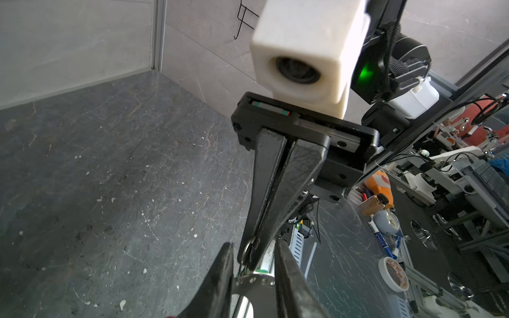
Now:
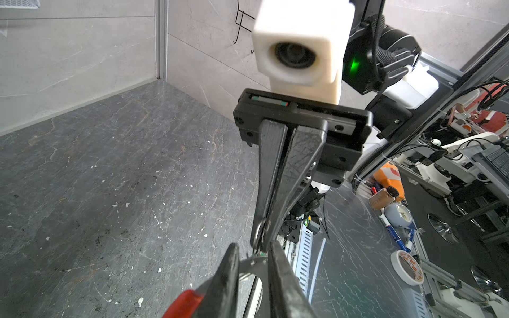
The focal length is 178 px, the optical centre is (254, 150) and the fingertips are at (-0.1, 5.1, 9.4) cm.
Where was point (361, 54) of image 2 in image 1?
[373, 63]
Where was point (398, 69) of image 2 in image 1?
[409, 80]
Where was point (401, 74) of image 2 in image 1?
[412, 85]
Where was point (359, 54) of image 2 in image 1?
[371, 62]
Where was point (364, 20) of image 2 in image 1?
[379, 27]
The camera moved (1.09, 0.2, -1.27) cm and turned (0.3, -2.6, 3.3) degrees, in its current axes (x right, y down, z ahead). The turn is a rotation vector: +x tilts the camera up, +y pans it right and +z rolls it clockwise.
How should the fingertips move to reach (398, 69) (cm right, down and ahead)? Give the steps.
In image 1: (409, 80)
Lens distortion: small
Without the rotation = (409, 80) rotated by (-0.3, 2.6, -3.3) degrees = (419, 69)
Disparity in x = 419 - 398 = 21 px
Pixels from centre = 419 - 254 = 165 px
Depth = (focal length × move right - pixels from centre × move ahead) / disparity = (178 × 1.09 - 165 × (-1.27)) / 21 = (194.02 - (-209.55)) / 21 = 403.57 / 21 = 19.2 cm
Right of the camera ≈ 15.6 cm
Down from the camera ≈ -8.2 cm
From the fingertips = (right, down, depth) - fingertips = (15.6, -8.2, 19.2) - (-0.1, 5.1, 9.4) = (15.7, -13.3, 9.8) cm
Between the fingers? no
